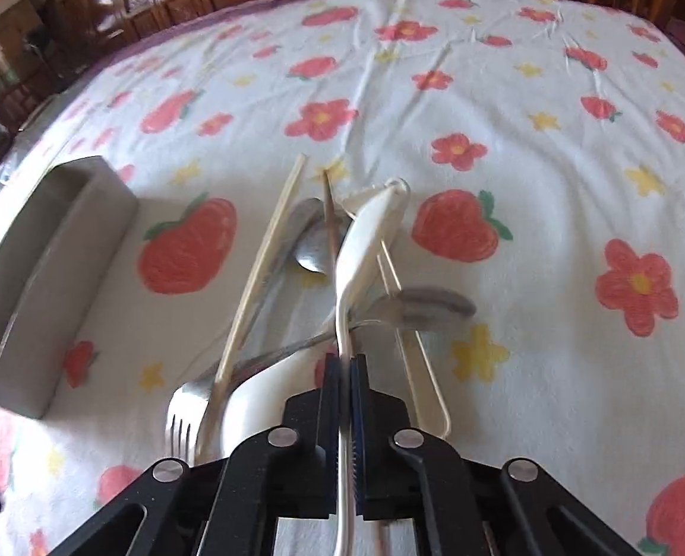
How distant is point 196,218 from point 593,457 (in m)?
0.268

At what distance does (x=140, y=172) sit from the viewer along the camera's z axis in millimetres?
294

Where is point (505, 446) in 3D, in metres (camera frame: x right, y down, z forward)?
(0.067, 0.069, 0.128)

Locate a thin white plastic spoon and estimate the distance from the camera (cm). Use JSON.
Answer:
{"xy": [354, 255], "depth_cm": 15.0}

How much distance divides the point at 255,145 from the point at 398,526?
265 millimetres

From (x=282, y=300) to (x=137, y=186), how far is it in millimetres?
202

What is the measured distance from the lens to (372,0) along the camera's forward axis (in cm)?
41.0

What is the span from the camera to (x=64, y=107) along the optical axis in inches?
22.77

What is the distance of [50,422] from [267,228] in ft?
0.683

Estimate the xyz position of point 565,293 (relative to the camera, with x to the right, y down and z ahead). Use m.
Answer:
(0.108, 0.008, 0.154)

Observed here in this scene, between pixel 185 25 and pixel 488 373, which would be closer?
pixel 488 373

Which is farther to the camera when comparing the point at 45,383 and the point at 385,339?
the point at 45,383

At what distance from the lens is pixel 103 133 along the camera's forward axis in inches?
15.14

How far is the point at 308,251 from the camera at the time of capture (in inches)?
7.54

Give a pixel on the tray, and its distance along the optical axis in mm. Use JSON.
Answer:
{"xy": [43, 279], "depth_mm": 182}

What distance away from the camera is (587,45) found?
26.7 cm

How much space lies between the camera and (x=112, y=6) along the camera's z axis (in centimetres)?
105.0

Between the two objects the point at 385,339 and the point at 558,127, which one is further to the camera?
the point at 558,127

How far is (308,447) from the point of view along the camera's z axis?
0.080m
